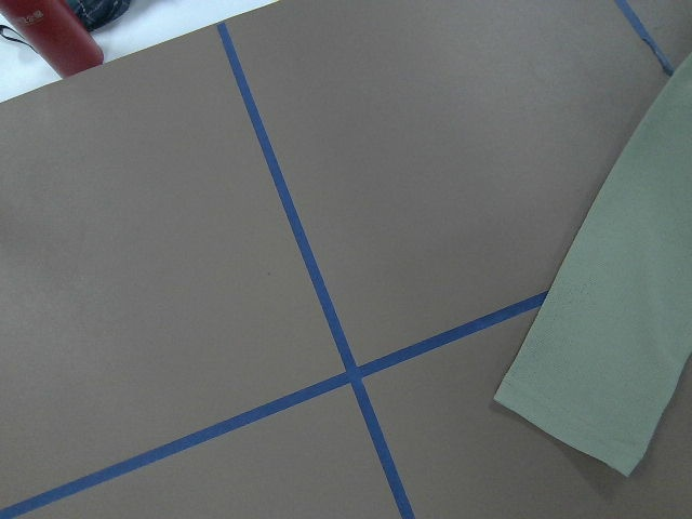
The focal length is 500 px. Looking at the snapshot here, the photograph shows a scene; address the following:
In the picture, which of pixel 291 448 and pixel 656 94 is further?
pixel 656 94

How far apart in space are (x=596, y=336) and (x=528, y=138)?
0.196 metres

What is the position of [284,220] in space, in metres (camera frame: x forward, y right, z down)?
(0.478, -0.059, -0.040)

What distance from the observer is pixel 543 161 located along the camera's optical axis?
1.574 feet

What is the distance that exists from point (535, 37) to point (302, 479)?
483mm

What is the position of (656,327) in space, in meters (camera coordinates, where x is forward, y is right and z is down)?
(0.432, 0.267, 0.056)

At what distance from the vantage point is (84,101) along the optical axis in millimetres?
526

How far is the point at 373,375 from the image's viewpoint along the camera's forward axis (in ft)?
1.425

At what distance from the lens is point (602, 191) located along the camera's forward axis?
468 millimetres

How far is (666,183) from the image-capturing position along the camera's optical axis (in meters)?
0.467

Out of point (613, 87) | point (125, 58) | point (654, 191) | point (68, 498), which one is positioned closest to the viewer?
point (68, 498)

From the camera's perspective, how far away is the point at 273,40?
1.751 ft

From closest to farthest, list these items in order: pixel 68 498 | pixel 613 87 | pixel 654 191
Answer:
pixel 68 498
pixel 654 191
pixel 613 87

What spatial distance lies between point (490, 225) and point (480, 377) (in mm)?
139

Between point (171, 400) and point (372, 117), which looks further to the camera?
point (372, 117)

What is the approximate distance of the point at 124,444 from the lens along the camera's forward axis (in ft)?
1.409

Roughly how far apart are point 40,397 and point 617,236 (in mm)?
537

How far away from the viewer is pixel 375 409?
1.400ft

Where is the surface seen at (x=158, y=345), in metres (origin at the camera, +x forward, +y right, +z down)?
(0.451, -0.169, 0.075)

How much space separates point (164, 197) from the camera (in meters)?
0.491

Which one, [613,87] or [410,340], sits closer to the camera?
[410,340]

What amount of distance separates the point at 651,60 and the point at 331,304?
40.5cm

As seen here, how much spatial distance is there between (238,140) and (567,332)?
1.172 ft
